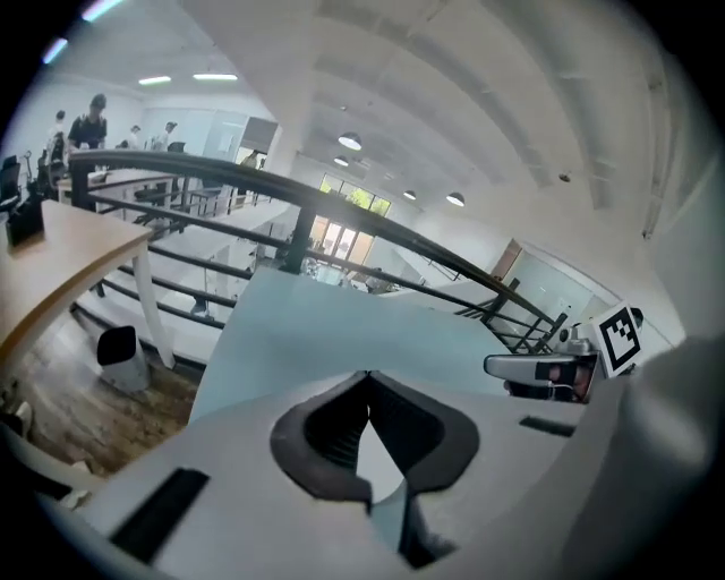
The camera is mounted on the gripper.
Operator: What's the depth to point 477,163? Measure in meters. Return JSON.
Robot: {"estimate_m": 3.509}
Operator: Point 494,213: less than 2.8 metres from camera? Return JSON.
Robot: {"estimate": false}
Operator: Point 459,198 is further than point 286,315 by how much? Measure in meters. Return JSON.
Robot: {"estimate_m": 3.524}
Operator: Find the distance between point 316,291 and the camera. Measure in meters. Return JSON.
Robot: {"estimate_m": 0.498}
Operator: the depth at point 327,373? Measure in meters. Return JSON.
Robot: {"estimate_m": 0.289}
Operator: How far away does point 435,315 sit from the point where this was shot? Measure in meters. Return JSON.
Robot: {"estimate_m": 0.730}
